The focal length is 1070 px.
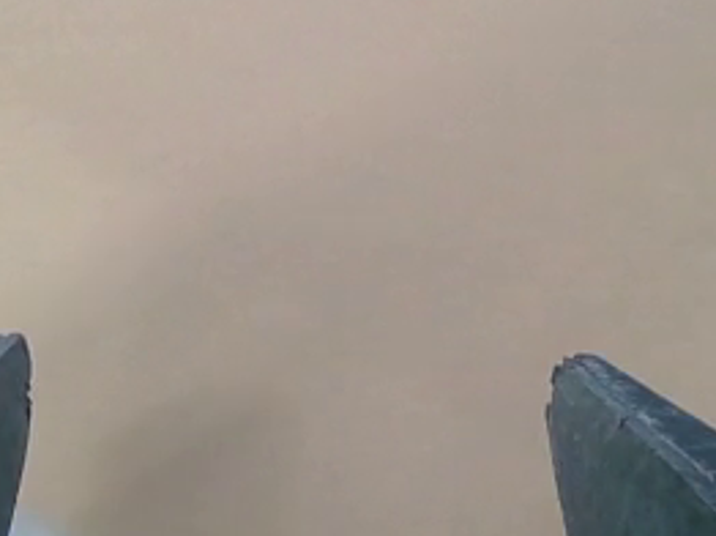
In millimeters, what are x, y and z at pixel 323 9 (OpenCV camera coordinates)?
(-8, -56, 231)

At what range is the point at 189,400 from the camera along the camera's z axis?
19.4cm

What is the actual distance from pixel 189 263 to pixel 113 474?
41 millimetres

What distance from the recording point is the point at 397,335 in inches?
8.61

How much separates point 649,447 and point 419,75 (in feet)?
0.474

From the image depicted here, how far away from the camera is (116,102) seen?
0.200m

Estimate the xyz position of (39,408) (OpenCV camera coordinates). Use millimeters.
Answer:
(-54, 24, 180)

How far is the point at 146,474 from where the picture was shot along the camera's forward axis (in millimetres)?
187

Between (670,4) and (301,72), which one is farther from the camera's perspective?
(670,4)

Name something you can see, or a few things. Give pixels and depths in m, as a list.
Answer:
- blurred cardboard (329,77): 0.227 m

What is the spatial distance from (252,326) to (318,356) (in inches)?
0.58

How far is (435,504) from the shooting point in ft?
0.701

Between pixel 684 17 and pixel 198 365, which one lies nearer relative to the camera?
pixel 198 365

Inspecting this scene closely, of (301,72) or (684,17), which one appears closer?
(301,72)

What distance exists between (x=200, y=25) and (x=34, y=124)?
1.68 inches

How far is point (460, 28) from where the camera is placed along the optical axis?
0.250 meters

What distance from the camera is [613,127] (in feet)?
0.883

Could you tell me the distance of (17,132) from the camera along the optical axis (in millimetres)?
189
